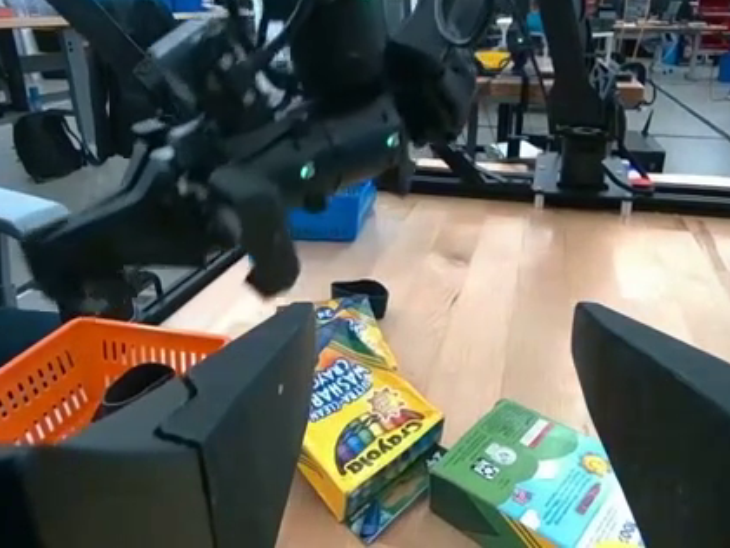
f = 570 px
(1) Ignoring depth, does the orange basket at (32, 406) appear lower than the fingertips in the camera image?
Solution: yes
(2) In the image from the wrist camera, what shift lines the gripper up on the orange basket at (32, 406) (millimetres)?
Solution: 217 mm to the left, 147 mm down
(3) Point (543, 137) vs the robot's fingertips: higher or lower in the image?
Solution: higher
